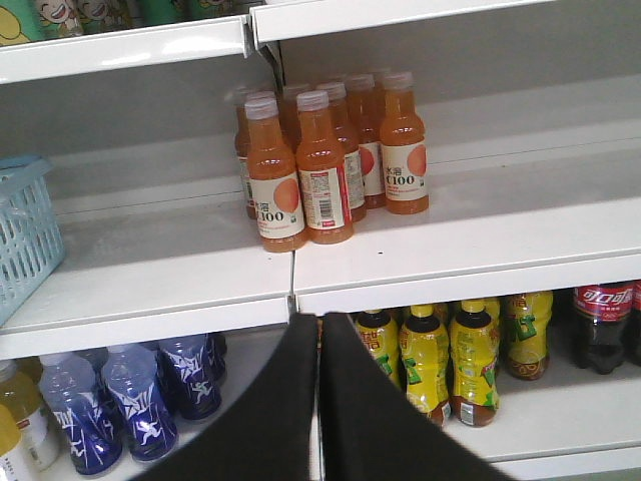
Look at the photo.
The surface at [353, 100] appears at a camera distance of 713 mm.
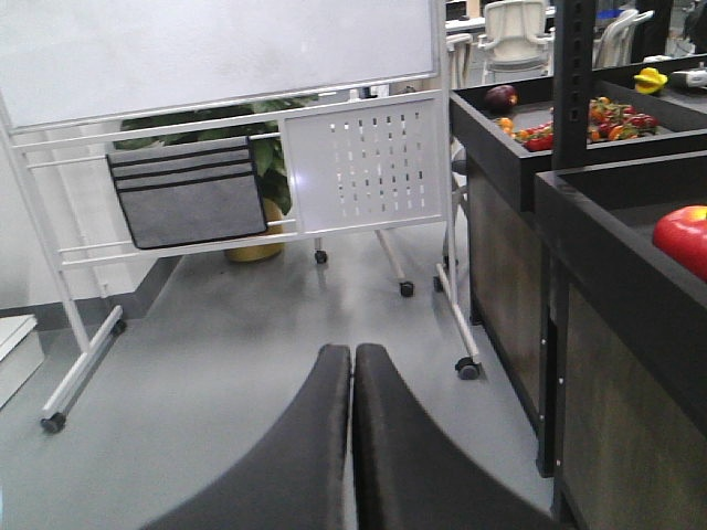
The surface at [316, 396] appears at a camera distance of 92 mm.
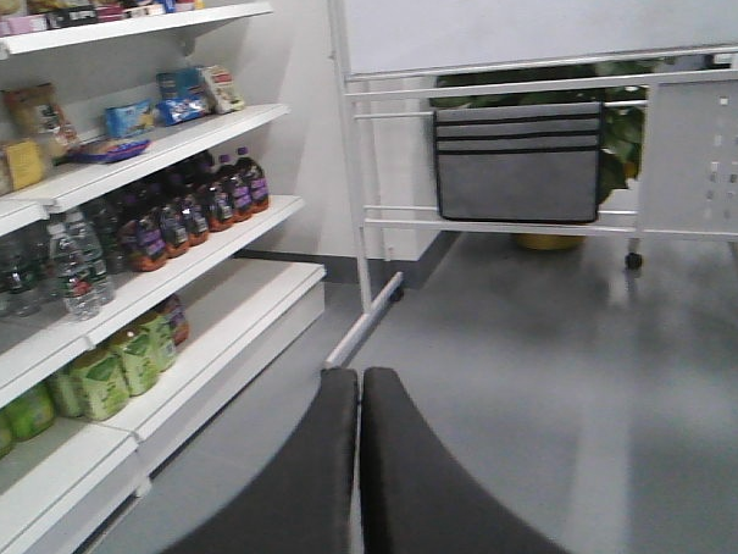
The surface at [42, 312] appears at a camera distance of 1395 mm.
